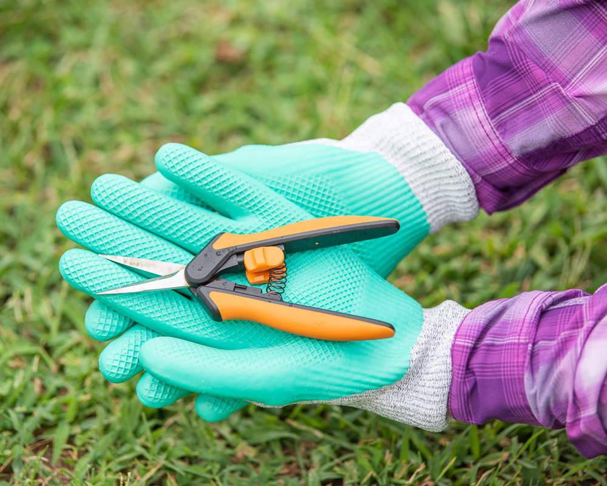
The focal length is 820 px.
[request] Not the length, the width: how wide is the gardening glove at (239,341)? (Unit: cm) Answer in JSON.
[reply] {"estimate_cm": 12}
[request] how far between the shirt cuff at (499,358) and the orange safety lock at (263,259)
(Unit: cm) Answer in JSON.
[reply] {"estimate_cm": 13}
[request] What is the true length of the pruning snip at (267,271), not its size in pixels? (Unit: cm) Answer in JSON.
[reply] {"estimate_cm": 16}
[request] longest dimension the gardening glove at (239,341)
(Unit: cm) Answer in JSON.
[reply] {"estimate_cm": 23}
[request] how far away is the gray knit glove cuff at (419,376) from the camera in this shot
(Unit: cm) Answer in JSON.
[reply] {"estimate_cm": 45}
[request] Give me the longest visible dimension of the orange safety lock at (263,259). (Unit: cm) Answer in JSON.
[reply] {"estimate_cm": 2}
